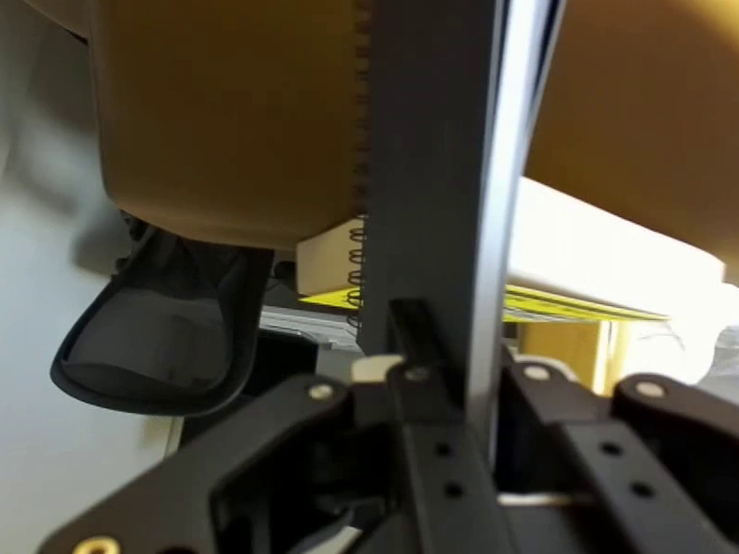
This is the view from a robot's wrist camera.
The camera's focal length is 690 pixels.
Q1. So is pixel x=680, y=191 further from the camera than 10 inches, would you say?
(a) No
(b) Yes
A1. (b)

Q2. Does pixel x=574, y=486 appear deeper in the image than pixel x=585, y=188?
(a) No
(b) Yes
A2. (a)

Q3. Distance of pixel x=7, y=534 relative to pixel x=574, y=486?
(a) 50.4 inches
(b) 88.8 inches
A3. (b)

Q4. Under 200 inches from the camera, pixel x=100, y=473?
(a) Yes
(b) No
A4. (a)

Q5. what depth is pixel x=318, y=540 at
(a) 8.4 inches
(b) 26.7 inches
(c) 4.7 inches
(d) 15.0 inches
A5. (c)

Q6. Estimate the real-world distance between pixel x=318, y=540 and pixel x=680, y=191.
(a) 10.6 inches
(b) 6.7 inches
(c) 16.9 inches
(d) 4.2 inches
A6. (a)

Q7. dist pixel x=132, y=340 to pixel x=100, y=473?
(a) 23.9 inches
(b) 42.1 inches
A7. (b)

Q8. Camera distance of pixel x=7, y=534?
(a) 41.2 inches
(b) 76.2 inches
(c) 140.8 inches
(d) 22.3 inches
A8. (b)

